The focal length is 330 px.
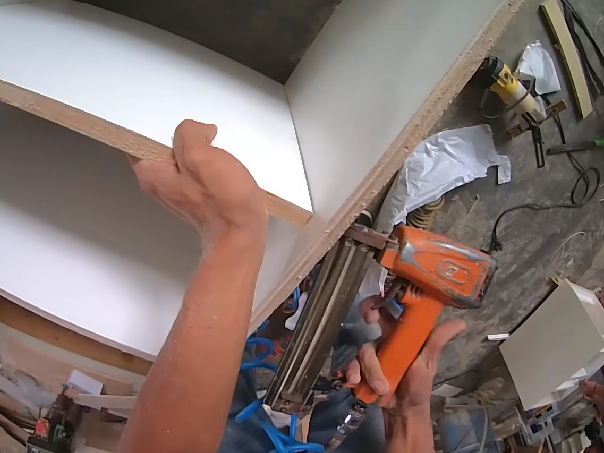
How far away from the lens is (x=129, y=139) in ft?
0.701

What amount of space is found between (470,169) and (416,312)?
575 mm

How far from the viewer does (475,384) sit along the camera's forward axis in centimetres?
157.6

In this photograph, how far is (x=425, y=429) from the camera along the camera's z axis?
0.323 meters

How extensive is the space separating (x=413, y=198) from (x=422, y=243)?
0.485 metres

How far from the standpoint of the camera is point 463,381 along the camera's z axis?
1.560m

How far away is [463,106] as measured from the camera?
2.273ft

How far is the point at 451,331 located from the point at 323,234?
169mm

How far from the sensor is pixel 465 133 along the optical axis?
29.46 inches

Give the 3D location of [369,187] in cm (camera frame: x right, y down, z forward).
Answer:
(4.9, -2.8, 23.1)

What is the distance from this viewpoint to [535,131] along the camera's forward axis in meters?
0.634

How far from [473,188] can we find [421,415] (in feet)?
2.356

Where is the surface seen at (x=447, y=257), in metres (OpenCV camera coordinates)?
(0.133, 0.026, 0.278)

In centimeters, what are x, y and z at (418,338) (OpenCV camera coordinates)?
(12.0, 11.1, 30.4)

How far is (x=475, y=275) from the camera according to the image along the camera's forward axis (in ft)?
0.920

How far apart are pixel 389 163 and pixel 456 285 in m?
0.144

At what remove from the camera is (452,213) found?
0.906m

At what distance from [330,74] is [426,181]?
0.361 meters
